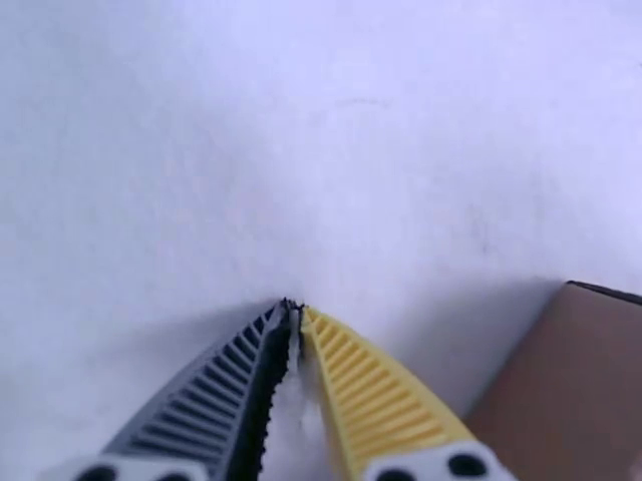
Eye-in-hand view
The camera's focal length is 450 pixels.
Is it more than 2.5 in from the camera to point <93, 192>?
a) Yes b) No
a
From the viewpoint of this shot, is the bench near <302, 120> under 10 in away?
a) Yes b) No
a
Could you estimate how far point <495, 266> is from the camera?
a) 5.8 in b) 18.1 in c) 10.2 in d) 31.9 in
a
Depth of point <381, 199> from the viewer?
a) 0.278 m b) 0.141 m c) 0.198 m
b
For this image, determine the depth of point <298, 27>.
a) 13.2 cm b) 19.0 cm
a
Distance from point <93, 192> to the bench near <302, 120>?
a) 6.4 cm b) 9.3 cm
a
